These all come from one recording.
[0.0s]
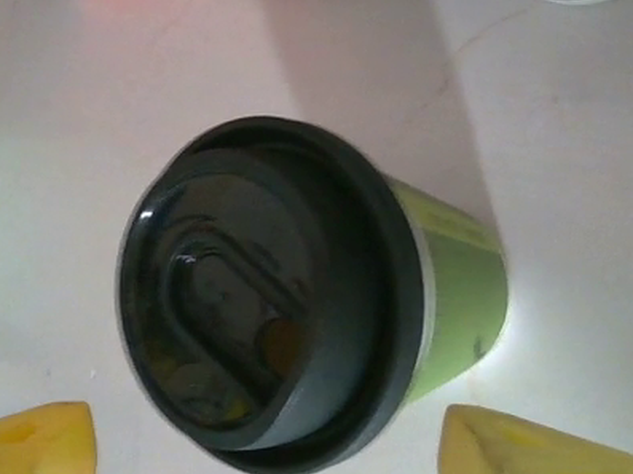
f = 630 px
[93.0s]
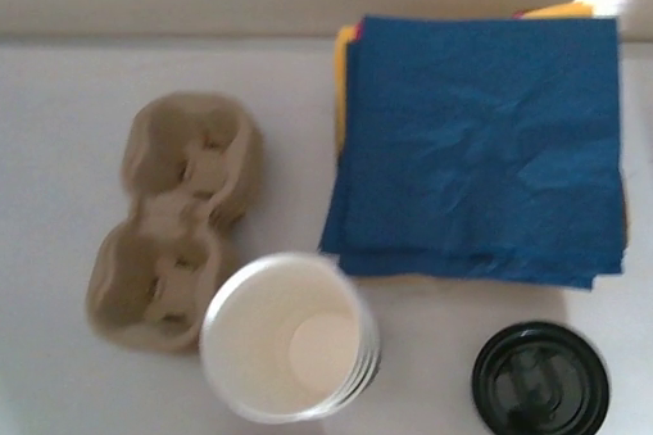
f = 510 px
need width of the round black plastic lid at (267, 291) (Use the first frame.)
Something like 8.1 cm.
